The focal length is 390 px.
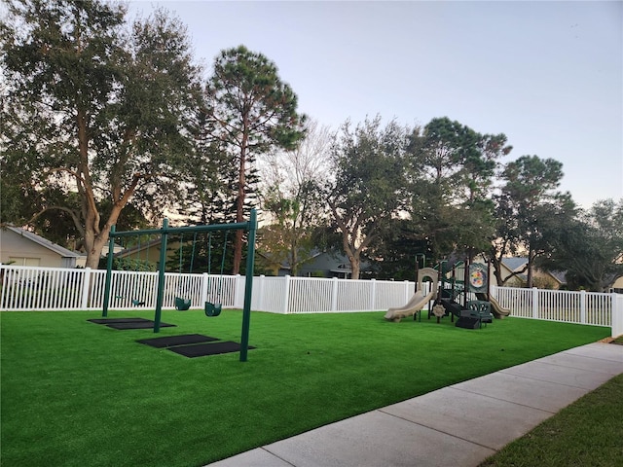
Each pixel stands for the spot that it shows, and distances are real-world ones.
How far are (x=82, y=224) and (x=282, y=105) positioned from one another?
1093cm

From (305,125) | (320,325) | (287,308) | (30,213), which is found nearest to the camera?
(320,325)

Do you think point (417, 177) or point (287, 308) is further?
point (417, 177)

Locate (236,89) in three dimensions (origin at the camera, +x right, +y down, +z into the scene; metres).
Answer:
(-3.65, -6.95, 19.08)

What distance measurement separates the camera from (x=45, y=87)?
13.8 m

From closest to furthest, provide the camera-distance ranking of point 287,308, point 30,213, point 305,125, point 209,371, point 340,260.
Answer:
point 209,371
point 287,308
point 30,213
point 305,125
point 340,260

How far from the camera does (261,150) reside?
19641mm

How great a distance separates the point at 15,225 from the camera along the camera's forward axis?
48.5 ft

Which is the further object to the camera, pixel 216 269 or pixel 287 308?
pixel 216 269

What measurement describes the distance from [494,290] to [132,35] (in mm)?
17563

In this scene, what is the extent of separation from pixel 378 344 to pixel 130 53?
46.3 ft

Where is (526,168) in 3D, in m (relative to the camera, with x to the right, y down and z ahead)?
(17.24, -5.20, 31.69)

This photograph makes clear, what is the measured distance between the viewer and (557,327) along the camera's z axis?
12125 millimetres

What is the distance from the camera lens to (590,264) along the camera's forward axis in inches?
1110

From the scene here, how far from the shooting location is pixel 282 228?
76.4 ft

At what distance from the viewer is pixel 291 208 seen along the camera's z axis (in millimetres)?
22344

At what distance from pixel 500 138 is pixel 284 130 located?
20.3 meters

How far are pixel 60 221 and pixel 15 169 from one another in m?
6.66

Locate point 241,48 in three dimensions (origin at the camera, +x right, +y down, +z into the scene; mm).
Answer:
(-3298, -8786, 18688)

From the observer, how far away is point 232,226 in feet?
20.6

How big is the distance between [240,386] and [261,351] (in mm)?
1933

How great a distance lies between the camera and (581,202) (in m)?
30.3

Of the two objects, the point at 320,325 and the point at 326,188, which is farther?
the point at 326,188
